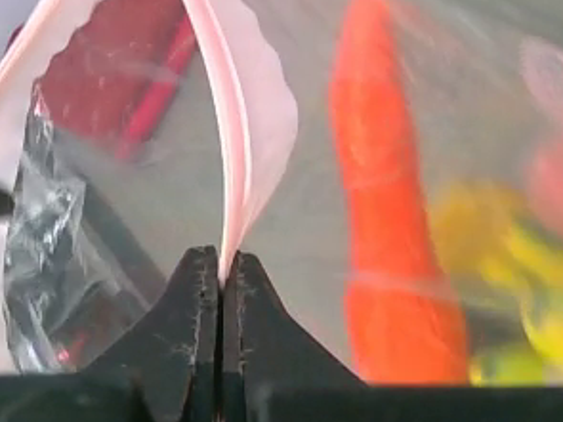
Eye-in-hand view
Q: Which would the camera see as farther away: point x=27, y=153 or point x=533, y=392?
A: point x=27, y=153
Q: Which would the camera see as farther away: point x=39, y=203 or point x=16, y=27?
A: point x=16, y=27
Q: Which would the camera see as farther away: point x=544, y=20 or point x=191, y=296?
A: point x=544, y=20
